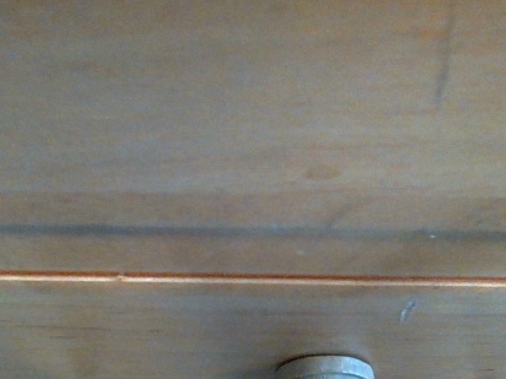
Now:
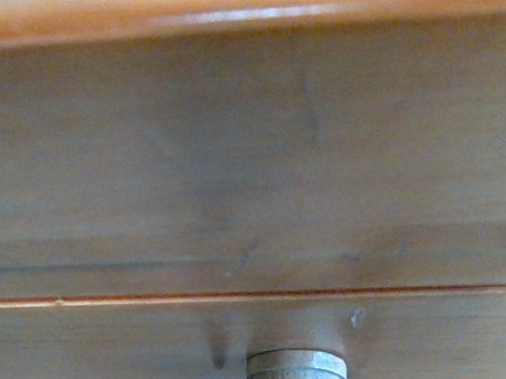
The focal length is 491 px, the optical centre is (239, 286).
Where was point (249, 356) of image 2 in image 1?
moved
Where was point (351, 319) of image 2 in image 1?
moved
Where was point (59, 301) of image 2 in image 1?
moved
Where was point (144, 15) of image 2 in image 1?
out of view
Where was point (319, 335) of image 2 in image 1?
moved
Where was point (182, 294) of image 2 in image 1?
moved
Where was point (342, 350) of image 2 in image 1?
moved
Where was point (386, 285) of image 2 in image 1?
moved
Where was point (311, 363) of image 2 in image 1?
moved
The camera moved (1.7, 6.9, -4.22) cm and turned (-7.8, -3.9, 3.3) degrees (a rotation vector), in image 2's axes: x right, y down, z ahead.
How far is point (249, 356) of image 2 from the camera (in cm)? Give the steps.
Same point in image 1: it moved, so can't triangulate
Depth ≈ 9.0 cm
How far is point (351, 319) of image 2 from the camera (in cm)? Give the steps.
Same point in image 1: it moved, so can't triangulate
Depth ≈ 7.5 cm
